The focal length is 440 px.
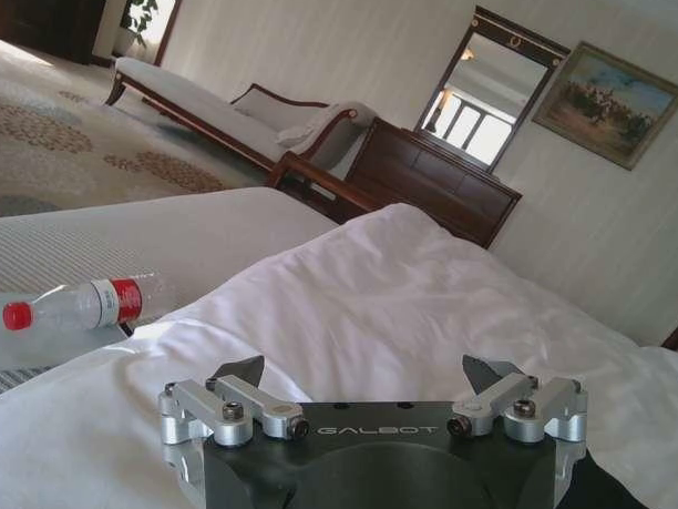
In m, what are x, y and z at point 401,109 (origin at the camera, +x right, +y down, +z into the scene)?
(0.506, -1.172, 3.546)

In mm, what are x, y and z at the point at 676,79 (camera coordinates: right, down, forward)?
(2336, -1213, 3020)

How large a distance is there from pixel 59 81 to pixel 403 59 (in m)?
2.639

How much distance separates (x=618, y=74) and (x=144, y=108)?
377.2 centimetres

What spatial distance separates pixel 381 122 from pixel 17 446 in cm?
315.2

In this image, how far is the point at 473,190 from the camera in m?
3.069

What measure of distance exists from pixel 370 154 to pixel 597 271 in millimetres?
1988

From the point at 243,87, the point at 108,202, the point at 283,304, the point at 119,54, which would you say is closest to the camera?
the point at 283,304

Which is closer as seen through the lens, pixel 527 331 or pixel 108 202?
pixel 527 331

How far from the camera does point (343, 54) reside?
3.585 m

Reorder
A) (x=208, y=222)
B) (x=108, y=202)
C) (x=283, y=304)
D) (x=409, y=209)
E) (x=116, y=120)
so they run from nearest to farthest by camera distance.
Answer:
(x=283, y=304) < (x=208, y=222) < (x=409, y=209) < (x=108, y=202) < (x=116, y=120)

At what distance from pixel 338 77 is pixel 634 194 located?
2454mm

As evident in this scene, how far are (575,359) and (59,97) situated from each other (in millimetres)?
3415

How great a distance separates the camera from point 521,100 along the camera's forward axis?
10.771 ft

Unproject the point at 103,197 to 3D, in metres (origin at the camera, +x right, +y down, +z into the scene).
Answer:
(-1.062, -0.255, 1.969)

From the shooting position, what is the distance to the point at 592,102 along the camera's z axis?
10.400 feet

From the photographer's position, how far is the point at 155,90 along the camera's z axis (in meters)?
3.242

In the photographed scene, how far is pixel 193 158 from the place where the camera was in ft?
10.454

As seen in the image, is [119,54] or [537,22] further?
[119,54]

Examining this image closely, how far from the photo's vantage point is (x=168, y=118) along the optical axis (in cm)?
388.3

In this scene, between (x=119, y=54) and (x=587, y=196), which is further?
(x=119, y=54)

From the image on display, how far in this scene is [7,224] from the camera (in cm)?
71.9

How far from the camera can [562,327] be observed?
3.670 feet
